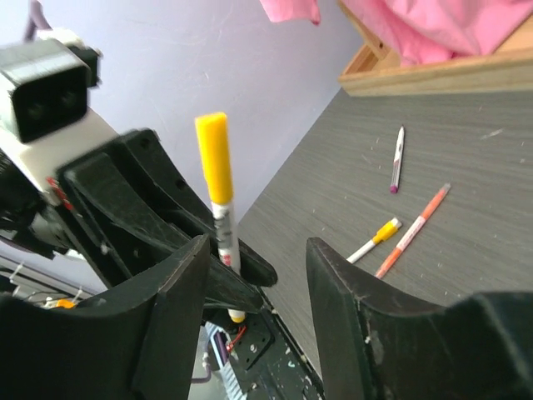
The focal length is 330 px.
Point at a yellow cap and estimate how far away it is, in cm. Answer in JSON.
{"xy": [211, 127], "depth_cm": 12.8}
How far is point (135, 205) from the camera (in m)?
0.180
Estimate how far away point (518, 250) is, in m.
0.315
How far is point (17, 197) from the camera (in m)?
0.218
